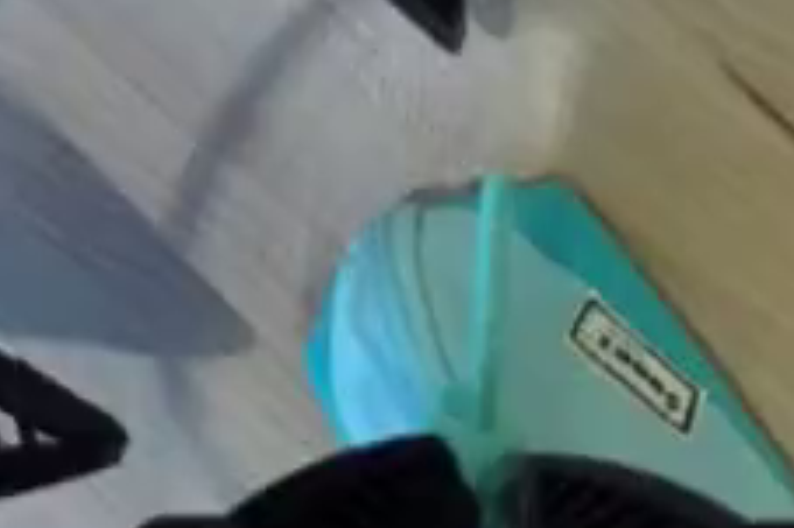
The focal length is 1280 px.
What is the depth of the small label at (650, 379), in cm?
26.9
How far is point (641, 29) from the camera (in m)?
0.29
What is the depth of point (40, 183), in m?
0.30
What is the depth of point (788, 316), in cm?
30.7
